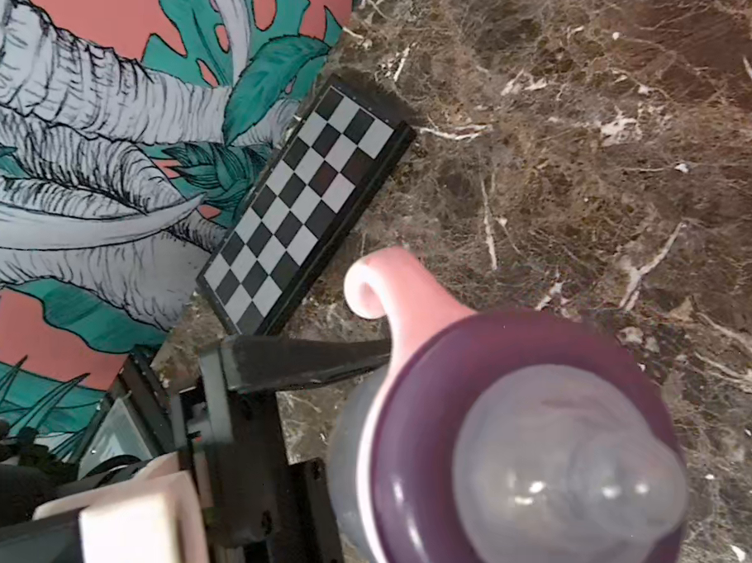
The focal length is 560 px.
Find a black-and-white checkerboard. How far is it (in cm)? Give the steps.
Position in the image: (323, 174)
Opposite edges: (222, 320), (379, 97)
Size in pixels = sqrt((379 - 222)^2 + (320 - 97)^2) = 273 px
Real size ≈ 28.0 cm
Depth = focal length * real size / size in pixels = 560 * 28.0 / 273 = 57.4 cm
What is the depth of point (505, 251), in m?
0.469
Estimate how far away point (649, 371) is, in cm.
38.0
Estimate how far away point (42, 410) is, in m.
0.706
